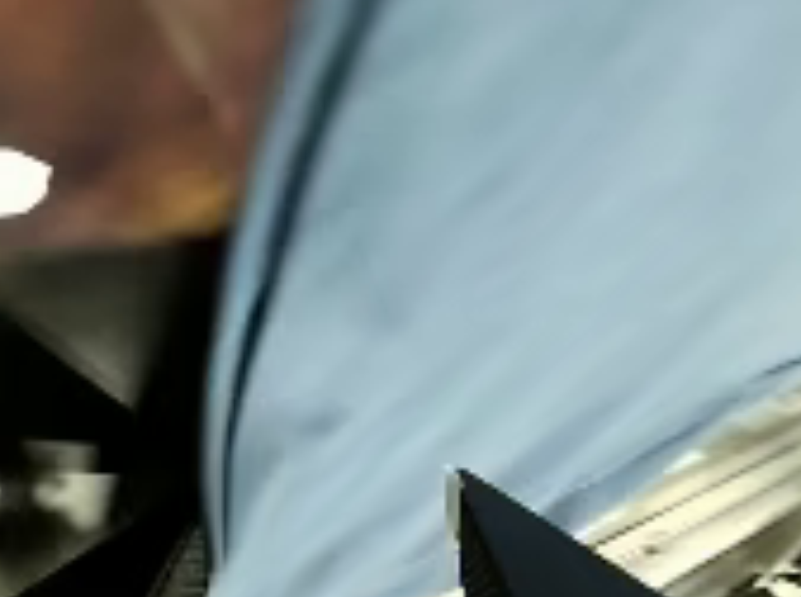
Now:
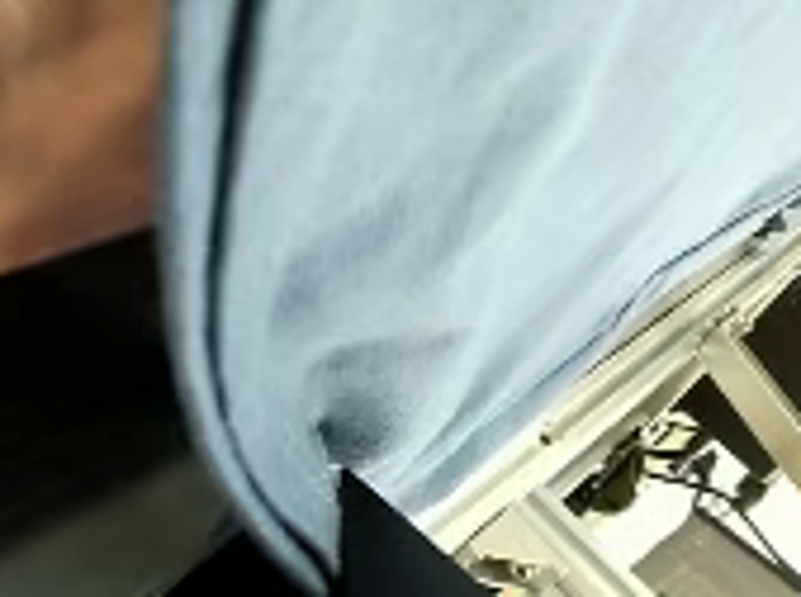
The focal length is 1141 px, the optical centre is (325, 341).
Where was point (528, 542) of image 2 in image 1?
out of view
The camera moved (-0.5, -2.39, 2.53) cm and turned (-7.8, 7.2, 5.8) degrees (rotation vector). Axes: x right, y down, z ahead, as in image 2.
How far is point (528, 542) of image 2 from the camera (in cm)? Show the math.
In image 1: out of view, so can't triangulate
Depth ≈ 39.4 cm
